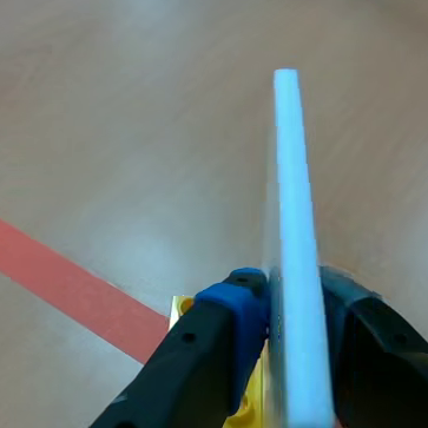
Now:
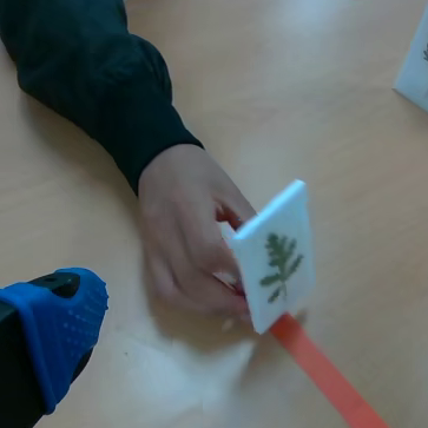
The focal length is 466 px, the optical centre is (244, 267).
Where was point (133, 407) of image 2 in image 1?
out of view
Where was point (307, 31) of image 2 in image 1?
out of view
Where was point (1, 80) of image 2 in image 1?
out of view
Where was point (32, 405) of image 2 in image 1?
on the gripper
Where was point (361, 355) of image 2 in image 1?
hidden
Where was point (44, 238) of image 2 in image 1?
out of view
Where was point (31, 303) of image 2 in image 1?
on the gripper
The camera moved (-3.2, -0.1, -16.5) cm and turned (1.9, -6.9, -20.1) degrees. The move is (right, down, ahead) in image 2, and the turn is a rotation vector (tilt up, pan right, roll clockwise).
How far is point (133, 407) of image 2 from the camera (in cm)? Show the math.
Match in image 1: out of view, so can't triangulate
Depth ≈ 28.4 cm
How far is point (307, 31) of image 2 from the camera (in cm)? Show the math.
Match in image 1: out of view, so can't triangulate
Depth ≈ 55.3 cm
